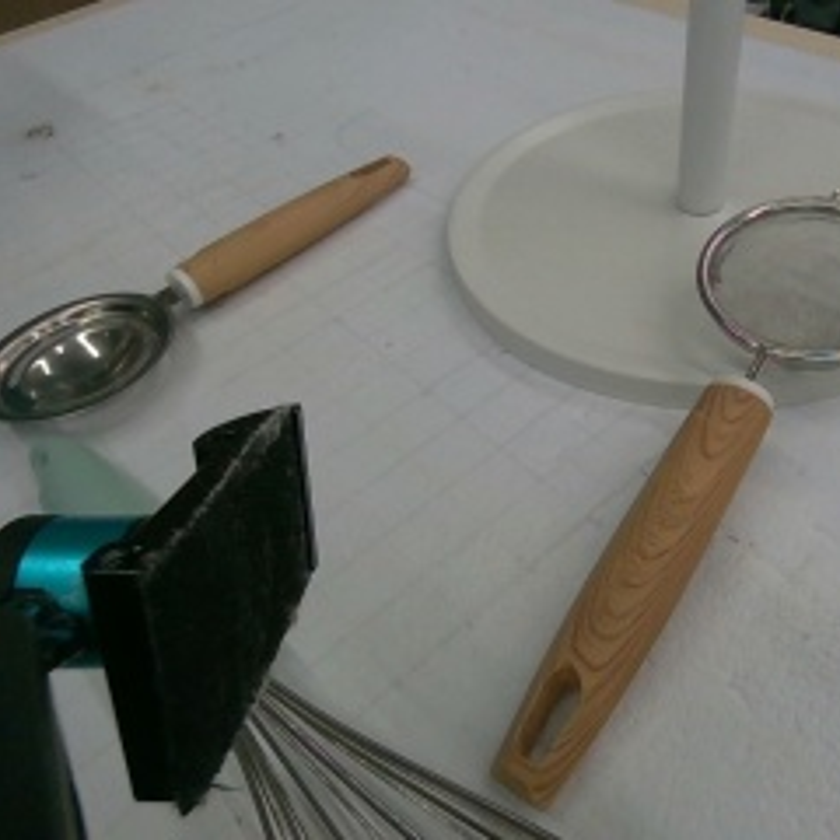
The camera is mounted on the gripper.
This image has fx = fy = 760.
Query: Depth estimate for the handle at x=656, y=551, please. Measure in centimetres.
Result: About 18.8 cm from the camera.
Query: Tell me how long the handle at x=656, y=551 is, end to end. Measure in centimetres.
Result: That's around 12.0 cm.
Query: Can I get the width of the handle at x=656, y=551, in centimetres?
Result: Somewhere near 2.0 cm.
